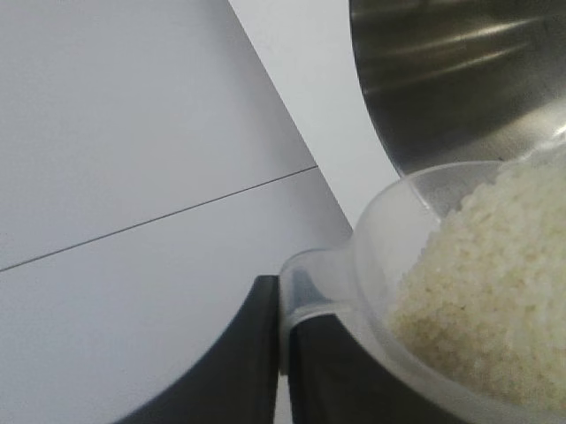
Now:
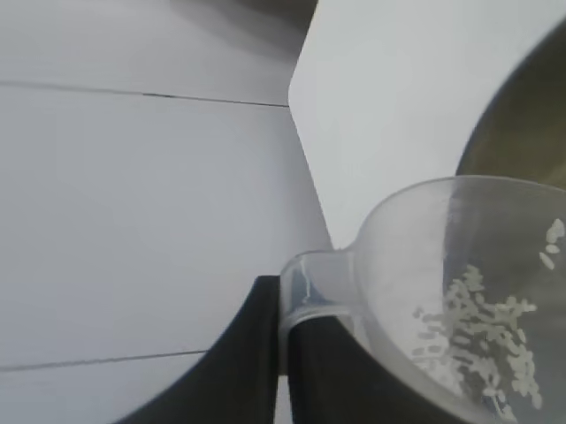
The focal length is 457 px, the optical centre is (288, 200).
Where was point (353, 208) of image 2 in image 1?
[281, 32]
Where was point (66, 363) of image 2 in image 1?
[45, 250]
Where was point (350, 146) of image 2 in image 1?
out of view
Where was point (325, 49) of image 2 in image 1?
out of view
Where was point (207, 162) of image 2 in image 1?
[119, 25]
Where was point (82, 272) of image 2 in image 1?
[27, 167]
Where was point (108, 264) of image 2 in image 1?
[51, 153]
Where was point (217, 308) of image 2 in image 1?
[176, 168]
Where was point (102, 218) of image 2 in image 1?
[26, 110]
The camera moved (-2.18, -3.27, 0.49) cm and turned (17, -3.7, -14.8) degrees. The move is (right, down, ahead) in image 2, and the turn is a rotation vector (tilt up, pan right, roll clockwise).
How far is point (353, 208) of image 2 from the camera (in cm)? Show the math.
In image 1: (281, 32)
Lens distortion: small
With the camera's turn undone = (281, 32) rotated by (-17, 3.7, 14.8) degrees = (334, 180)
Parallax in y = 180 − 208 = -28 px
Pixels from centre = 180 − 200 = -20 px
Depth = (focal length × move down − pixels from centre × move ahead) ÷ parallax = (457 × (-3.27) − (-20) × 0.49) ÷ (-28) = (-1494.39 − (-9.8)) ÷ (-28) = -1484.59 ÷ (-28) = 53.0 cm
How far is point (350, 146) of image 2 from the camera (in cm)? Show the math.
In image 1: out of view, so can't triangulate
Estimated depth ≈ 54.6 cm
